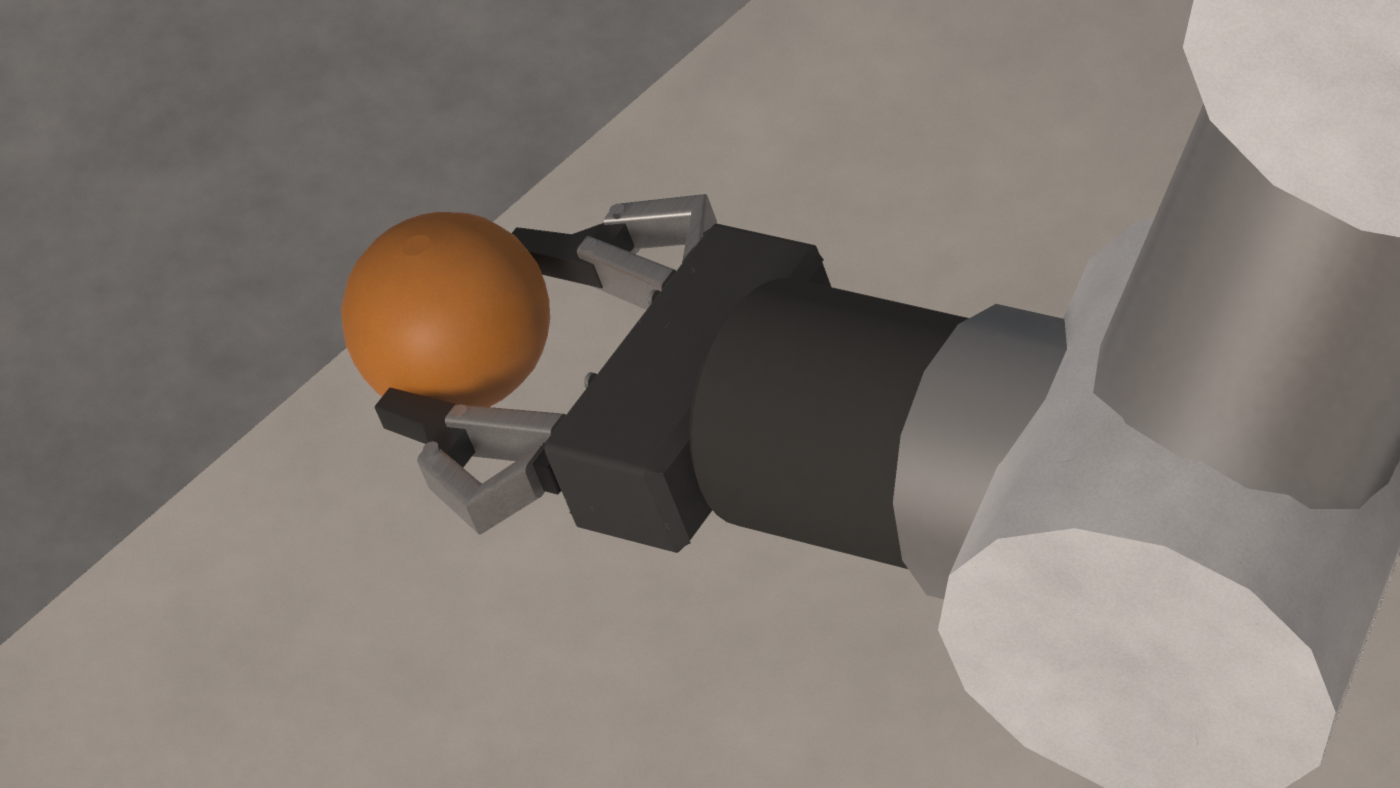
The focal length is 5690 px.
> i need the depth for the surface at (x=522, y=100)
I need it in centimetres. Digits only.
341
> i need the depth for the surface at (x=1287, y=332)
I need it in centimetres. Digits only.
140
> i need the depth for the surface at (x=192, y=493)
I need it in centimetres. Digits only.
199
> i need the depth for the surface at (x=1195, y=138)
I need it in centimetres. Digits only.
142
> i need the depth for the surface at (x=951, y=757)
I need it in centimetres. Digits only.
186
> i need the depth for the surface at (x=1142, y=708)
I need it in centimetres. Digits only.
147
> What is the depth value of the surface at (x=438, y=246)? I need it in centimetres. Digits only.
161
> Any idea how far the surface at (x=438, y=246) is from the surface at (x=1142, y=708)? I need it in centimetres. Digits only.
26
